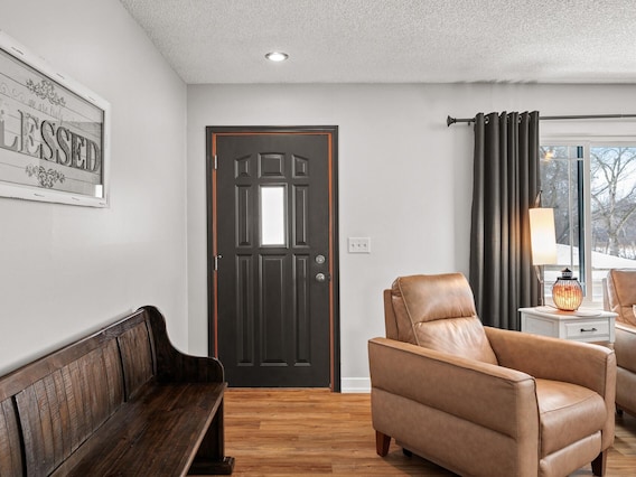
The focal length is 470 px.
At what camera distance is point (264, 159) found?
3.69 m

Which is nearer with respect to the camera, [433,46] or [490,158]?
[433,46]

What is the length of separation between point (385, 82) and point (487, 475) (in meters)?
2.80

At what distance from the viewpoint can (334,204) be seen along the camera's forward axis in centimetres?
369

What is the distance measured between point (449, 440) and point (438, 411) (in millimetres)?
133

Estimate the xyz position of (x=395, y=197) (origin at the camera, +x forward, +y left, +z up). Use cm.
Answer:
(372, -62, 32)

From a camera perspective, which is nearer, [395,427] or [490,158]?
[395,427]

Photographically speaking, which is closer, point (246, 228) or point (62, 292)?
point (62, 292)

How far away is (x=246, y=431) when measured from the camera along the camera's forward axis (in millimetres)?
2906

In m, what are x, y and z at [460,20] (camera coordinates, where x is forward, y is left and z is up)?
(2.64, -0.80, 1.22)

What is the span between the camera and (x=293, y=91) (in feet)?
12.2

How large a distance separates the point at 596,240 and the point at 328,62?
2.61m

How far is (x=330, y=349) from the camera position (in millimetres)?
3708

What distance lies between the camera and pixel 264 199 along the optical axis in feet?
12.1

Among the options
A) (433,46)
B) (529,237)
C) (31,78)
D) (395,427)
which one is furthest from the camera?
(529,237)

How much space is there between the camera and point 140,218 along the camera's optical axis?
2.68m

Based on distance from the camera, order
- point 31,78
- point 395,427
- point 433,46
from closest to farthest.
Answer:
1. point 31,78
2. point 395,427
3. point 433,46

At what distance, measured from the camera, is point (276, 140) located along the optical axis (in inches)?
145

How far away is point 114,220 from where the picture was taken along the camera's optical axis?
7.57 ft

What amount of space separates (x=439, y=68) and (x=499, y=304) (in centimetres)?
181

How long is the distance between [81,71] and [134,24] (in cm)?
79

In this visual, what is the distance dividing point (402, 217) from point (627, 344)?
1694 mm

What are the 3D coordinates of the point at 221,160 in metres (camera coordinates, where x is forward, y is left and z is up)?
(3.69, 0.77, 0.61)
